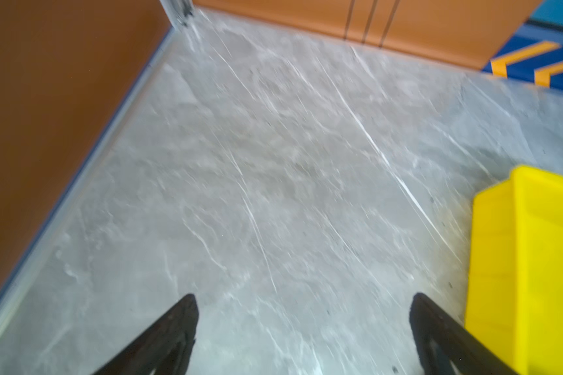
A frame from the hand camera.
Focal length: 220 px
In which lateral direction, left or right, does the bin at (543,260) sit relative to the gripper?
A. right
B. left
A
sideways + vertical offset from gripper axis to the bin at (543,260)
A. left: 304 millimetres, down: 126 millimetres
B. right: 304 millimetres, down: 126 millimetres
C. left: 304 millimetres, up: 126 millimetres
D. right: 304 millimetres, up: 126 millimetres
B
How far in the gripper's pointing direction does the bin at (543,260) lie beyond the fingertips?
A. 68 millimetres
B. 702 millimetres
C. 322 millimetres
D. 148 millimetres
D
